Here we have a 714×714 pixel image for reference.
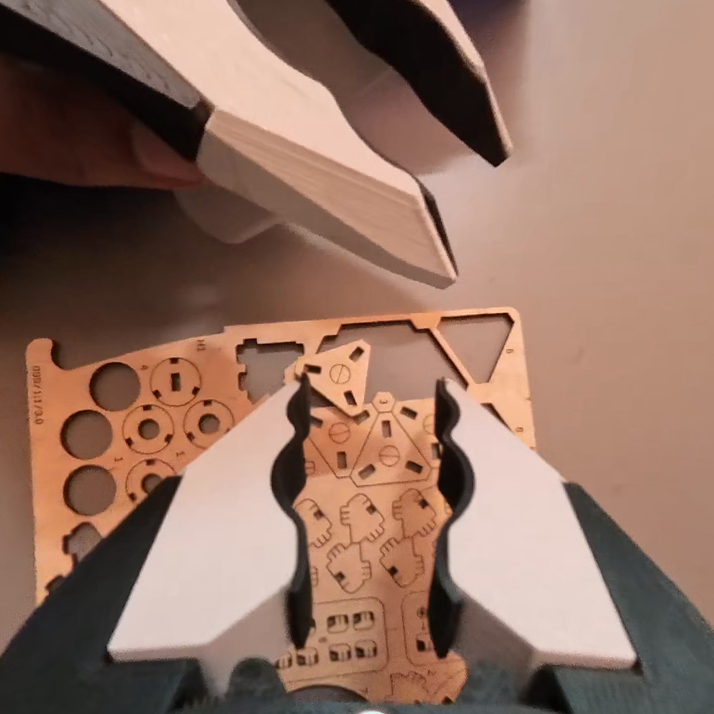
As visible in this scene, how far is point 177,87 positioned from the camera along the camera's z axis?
0.086 meters

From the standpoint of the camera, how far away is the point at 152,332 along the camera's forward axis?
0.179 meters

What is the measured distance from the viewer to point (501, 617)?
0.201ft

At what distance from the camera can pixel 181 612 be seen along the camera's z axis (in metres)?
0.063

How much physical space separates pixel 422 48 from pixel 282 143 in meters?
0.056

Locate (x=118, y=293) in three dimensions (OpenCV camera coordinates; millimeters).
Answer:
(-89, -22, 182)

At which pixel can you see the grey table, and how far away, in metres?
[689,348], 0.183 metres

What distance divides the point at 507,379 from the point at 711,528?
0.099m

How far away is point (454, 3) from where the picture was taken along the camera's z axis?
0.708 feet

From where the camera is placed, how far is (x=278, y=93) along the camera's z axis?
0.312 feet

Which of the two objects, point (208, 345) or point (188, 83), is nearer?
point (188, 83)

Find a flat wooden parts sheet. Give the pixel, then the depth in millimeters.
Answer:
(110, 408), 172 millimeters

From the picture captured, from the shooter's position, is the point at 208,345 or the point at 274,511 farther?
the point at 208,345

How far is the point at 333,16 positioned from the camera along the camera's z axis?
0.131m

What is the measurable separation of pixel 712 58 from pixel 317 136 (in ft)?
0.708

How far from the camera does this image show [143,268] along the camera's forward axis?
0.605 feet

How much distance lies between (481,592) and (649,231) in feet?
0.610

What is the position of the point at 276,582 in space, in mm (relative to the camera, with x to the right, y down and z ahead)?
(-12, 35, 67)
